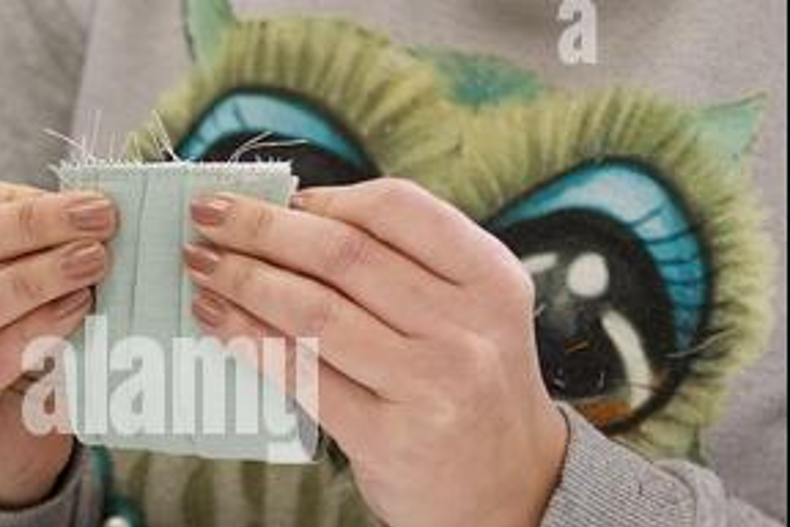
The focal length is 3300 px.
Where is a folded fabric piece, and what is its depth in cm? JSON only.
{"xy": [163, 333], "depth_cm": 110.3}
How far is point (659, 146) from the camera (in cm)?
121.6
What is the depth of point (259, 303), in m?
1.066
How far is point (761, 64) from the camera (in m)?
1.232
